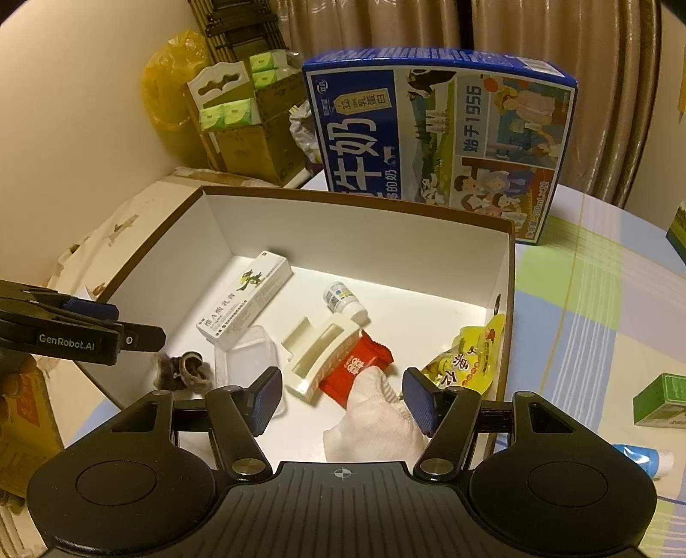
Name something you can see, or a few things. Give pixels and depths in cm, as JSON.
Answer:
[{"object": "white cloth", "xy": [372, 425], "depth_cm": 21.0}]

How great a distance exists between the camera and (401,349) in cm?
30.3

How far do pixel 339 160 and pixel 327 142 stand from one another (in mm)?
26

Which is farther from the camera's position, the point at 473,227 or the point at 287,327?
the point at 287,327

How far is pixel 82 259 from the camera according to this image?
41.41 inches

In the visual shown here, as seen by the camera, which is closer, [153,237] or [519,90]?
[519,90]

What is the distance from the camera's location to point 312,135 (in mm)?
1031

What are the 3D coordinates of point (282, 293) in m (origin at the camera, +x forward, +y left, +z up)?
(0.371, 0.070, 0.004)

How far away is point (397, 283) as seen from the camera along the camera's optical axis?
0.344 m

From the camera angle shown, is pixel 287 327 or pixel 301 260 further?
pixel 301 260

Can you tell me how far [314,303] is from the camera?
35.4 cm

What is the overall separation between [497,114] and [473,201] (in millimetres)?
114

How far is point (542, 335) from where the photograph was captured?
0.286 meters

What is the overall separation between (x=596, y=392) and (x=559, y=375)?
0.048m

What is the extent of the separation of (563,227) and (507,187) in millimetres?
151

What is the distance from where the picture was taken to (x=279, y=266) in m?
0.363

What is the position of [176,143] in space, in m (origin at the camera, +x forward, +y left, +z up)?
(1.301, 0.821, 0.754)

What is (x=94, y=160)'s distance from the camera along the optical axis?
1.030 meters
